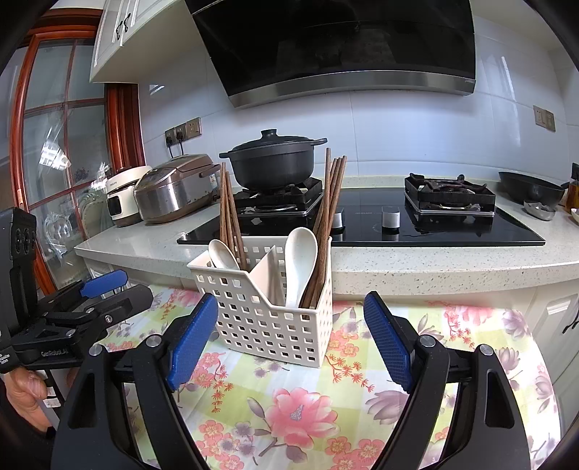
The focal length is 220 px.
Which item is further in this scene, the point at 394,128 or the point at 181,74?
the point at 181,74

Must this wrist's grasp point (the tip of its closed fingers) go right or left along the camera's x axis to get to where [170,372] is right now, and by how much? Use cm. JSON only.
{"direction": "left", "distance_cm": 4.3}

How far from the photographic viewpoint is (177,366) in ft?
0.207

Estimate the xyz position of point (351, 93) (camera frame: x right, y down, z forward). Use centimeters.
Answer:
(22.1, -53.2, 67.0)

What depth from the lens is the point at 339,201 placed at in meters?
0.588

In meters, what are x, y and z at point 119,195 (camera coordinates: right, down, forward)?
(-0.728, -0.185, 0.728)

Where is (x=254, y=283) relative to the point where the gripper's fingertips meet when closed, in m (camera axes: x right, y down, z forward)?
(-0.036, 0.007, 0.081)

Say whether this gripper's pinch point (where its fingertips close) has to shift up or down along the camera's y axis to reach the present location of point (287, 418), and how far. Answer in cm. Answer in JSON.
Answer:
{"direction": "down", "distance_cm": 15.8}

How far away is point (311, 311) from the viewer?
0.202 m

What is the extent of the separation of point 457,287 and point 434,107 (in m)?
0.717

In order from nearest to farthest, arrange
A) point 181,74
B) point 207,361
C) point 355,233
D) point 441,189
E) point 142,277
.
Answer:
point 207,361 < point 355,233 < point 441,189 < point 142,277 < point 181,74

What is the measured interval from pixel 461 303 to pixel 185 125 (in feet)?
3.976

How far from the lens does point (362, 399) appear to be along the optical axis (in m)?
0.193

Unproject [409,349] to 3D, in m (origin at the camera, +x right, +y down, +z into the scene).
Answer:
(0.045, 0.042, 0.069)

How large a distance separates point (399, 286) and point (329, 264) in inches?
4.05

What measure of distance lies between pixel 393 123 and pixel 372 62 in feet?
0.804

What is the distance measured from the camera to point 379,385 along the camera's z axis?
0.668 ft

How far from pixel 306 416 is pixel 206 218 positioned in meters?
0.595

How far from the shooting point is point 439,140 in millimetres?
631

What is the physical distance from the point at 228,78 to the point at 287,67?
8.81 inches

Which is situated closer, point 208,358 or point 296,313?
point 296,313

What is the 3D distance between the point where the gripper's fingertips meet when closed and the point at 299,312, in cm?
8.7

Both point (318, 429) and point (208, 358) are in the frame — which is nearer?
point (318, 429)

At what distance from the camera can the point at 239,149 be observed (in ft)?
1.652

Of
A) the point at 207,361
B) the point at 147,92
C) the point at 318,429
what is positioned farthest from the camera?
the point at 147,92

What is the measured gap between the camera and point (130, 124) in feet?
3.086

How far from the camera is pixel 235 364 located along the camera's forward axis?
0.266 m
